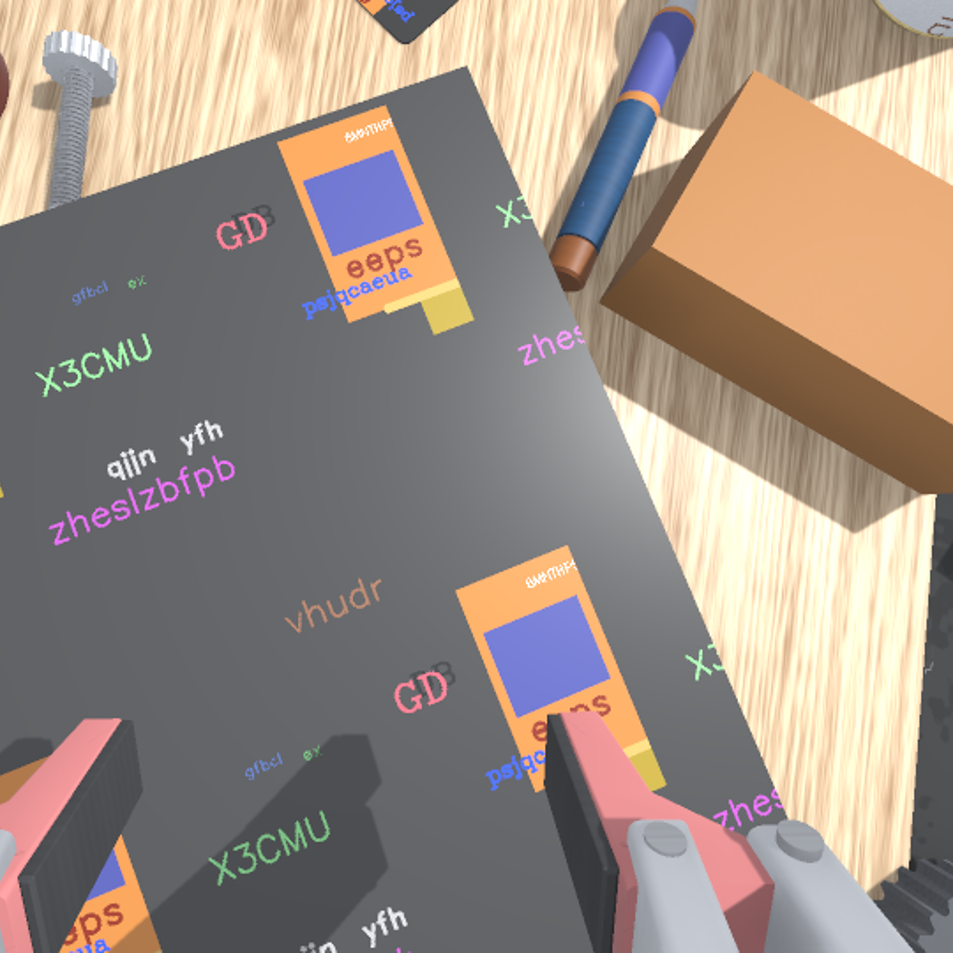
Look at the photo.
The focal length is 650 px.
lateral delta fingertips to the bolt near (80, 83)
A) left 82 mm
B) right 82 mm
=> A
remaining gripper advance to the book near (295, 535)?
A) 226 mm
B) 59 mm
C) 115 mm
D) 443 mm
=> B
In a straight line, how far is the marker near (622, 143) from the fingertips?
A) 388 mm
B) 264 mm
C) 180 mm
D) 569 mm
=> C
In the wrist camera image, what side-to-side and up-down translation aligns the tool tip with the point at (923, 75)?
A) right 178 mm / up 138 mm
B) left 178 mm / up 138 mm
C) right 178 mm / down 138 mm
D) left 178 mm / down 138 mm
=> A
Does the extended centerline of the gripper come within 10 mm of the book near (295, 535)?
A) Yes
B) No
=> B
